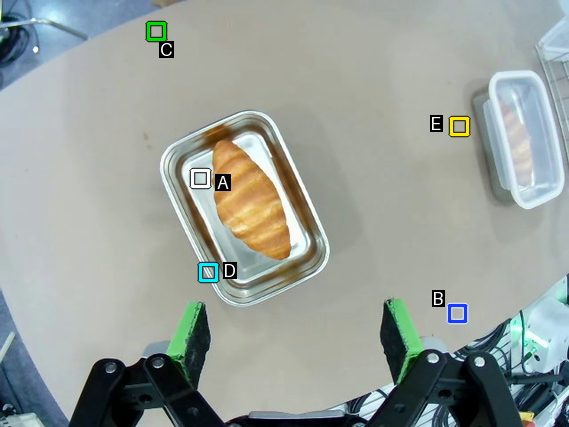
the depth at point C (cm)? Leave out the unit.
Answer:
34
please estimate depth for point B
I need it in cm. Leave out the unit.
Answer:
42
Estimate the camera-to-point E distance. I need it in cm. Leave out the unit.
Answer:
39
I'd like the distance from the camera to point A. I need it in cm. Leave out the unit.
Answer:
36
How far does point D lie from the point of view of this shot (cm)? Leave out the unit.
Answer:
36
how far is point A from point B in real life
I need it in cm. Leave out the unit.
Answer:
40
